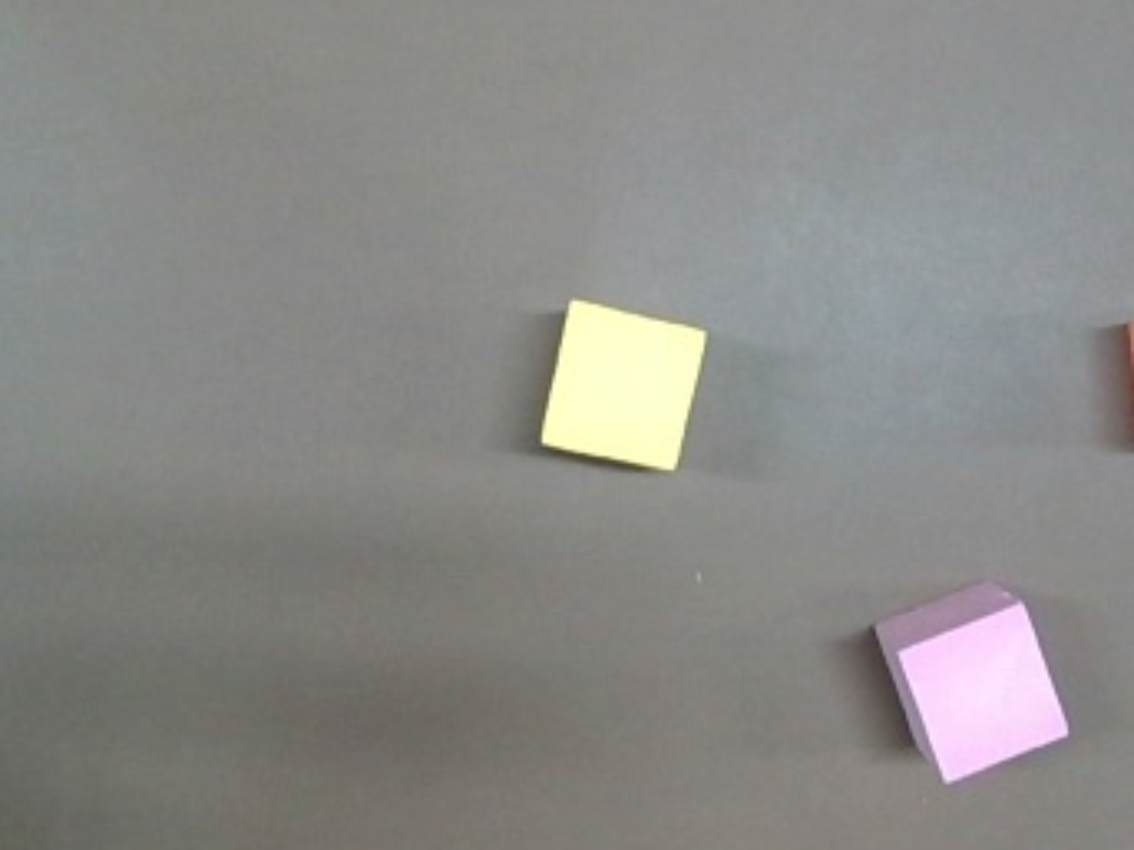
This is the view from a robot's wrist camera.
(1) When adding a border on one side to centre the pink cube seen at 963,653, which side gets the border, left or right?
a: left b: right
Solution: b
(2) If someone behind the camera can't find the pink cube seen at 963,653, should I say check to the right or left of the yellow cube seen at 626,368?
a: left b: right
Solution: b
